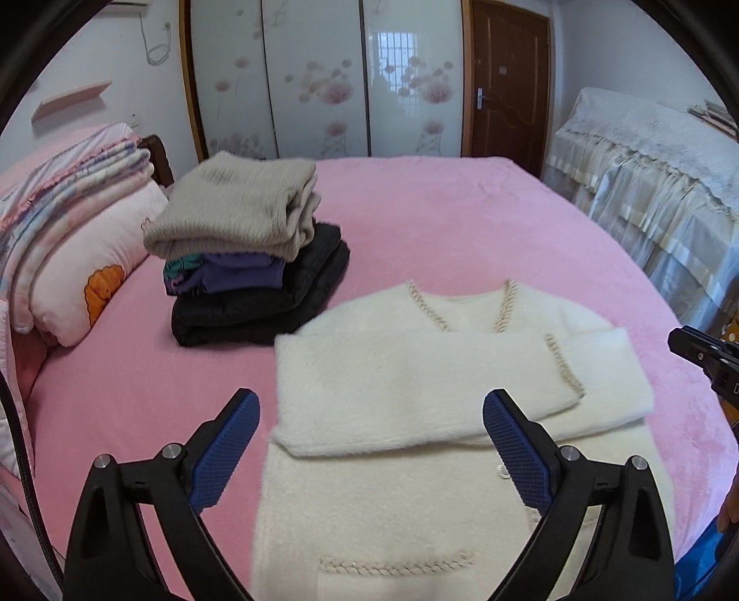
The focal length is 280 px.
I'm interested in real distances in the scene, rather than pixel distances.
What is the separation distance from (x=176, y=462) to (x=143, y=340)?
0.582 m

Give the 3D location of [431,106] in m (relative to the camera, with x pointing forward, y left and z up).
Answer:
(1.693, -0.482, 1.560)

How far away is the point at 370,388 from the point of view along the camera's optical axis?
1.159ft

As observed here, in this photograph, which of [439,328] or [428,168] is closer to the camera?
[439,328]

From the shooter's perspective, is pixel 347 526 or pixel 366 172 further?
pixel 366 172

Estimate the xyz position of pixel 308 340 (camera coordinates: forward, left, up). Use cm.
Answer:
(42.8, 8.9, -4.0)

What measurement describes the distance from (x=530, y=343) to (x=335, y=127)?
2131 millimetres

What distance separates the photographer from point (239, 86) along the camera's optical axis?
60.93 inches

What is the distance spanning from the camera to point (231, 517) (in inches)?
9.58

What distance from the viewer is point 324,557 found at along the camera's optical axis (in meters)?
0.209

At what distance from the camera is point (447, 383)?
0.337 m

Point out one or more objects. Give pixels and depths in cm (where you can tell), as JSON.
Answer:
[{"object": "bed", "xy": [462, 217], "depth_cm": 79.1}, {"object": "brown door", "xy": [508, 79]}, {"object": "lace cover", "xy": [647, 176]}, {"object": "wardrobe doors", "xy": [319, 79], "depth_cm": 156.0}, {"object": "braided cuff", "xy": [566, 370], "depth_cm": 33.7}, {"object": "white fluffy cardigan", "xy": [416, 370], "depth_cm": 36.4}]

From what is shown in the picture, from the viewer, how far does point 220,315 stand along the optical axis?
0.411 meters

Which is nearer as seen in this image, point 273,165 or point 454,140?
point 273,165

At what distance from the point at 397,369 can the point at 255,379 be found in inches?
8.38

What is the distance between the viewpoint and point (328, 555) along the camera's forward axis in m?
0.211

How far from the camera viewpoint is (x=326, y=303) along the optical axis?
0.535 metres

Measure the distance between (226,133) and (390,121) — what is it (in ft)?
4.478
